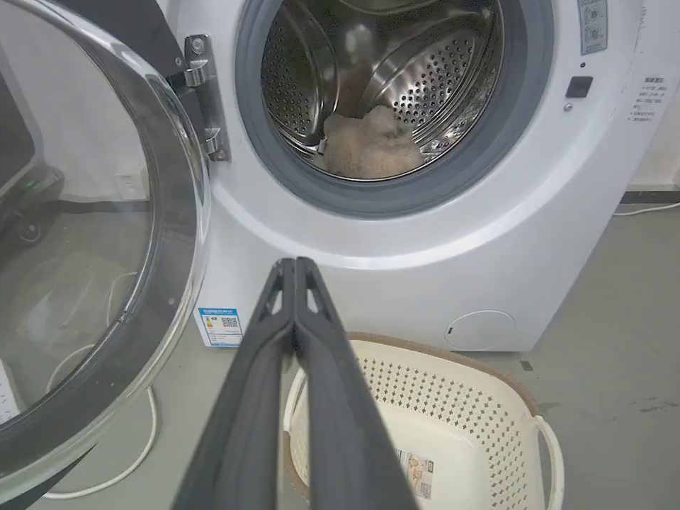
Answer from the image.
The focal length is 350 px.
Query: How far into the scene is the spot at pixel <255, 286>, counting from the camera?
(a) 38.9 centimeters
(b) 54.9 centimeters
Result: (b) 54.9 centimeters
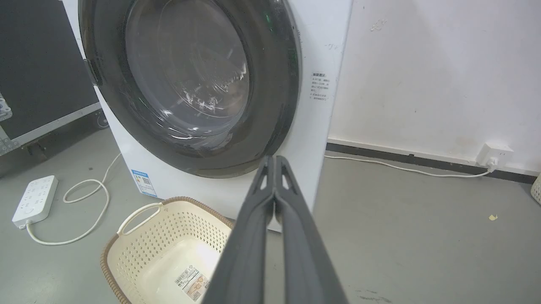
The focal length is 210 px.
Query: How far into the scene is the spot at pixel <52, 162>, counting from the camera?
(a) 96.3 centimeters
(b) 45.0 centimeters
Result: (a) 96.3 centimeters
